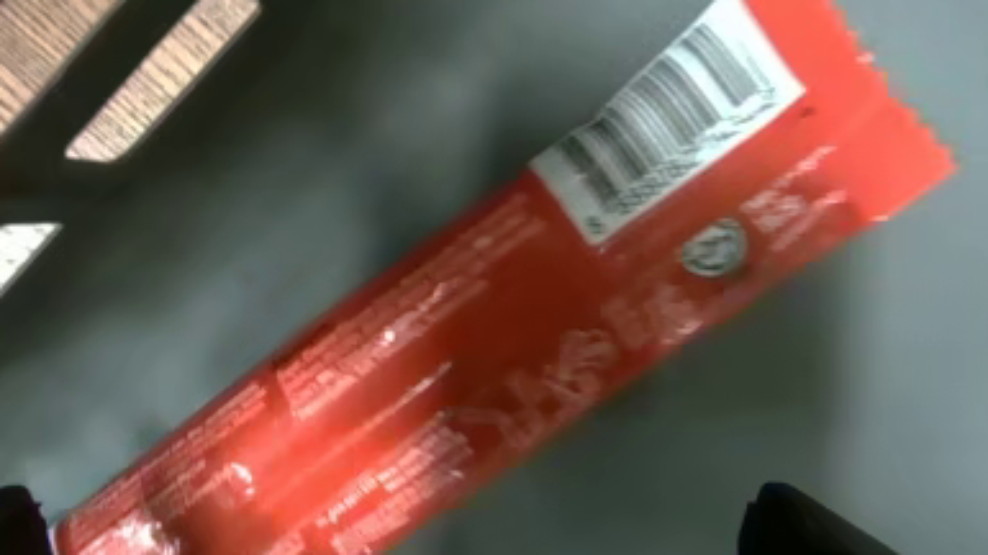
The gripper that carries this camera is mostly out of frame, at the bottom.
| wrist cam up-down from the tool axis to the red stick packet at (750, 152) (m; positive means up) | +0.035 |
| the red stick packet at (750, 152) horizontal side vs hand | right |
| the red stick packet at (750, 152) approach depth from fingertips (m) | 0.028 |
